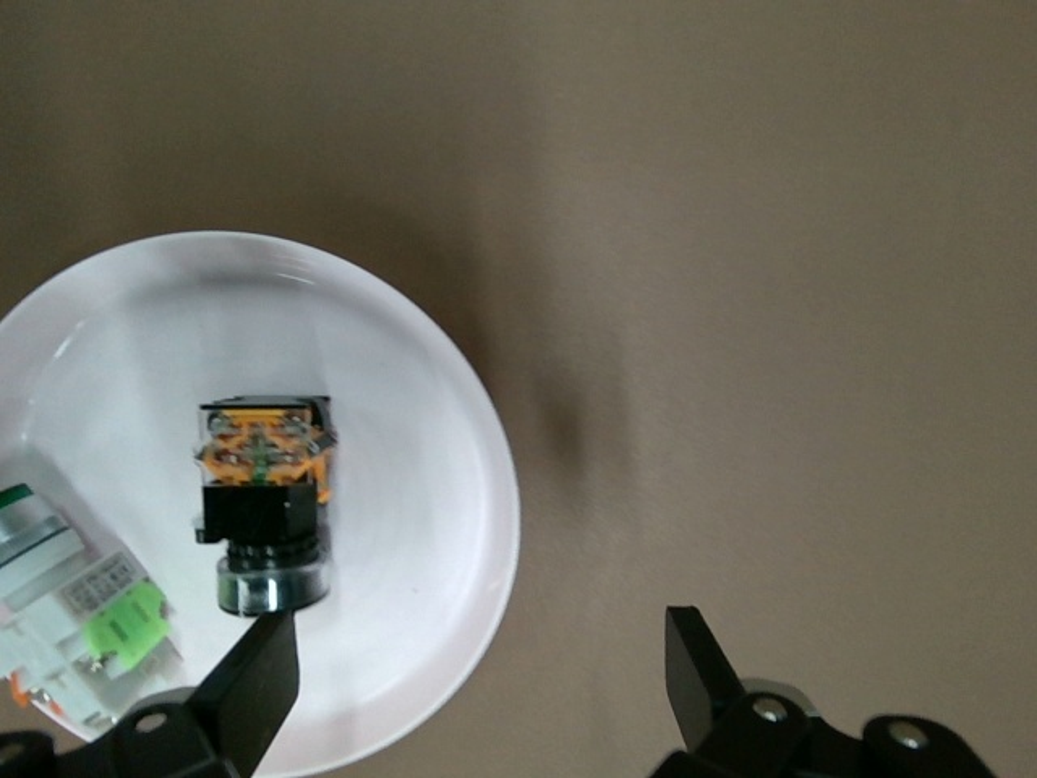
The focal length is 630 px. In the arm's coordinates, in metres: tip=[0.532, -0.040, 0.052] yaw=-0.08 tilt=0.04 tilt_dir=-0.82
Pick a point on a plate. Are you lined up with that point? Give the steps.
Plate: pixel (156, 328)
Going straight down, the gripper lands at: (484, 541)
Gap right in the picture ≈ -0.107 m
Gap up in the picture ≈ 0.076 m
Picture right, in the arm's axes = (cos(yaw), sin(yaw)) = (cos(-0.08), sin(-0.08)) = (0.997, -0.080)
Picture up, in the arm's axes = (-sin(yaw), cos(yaw)) = (0.080, 0.997)
Move = gap right · picture right + gap up · picture up = -0.107 · (0.997, -0.080) + 0.076 · (0.080, 0.997) = (-0.101, 0.084) m
Goal = tip + move = (0.532, -0.040) + (-0.101, 0.084) = (0.431, 0.044) m
Length of the move = √((-0.101)² + 0.084²) = 0.131 m
Lined up (within 0.02 m)? 0.131 ≥ 0.02, so no
